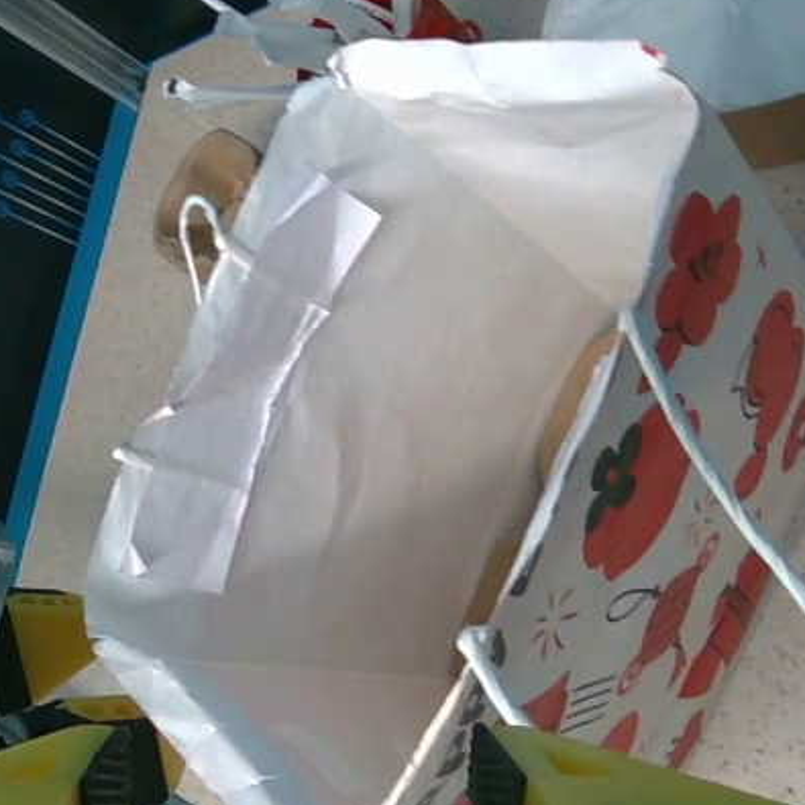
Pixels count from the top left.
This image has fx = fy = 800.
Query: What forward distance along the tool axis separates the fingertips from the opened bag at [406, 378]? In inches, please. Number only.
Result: 9.9
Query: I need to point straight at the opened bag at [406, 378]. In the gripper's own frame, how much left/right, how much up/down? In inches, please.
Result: 1.9 right and 1.7 down
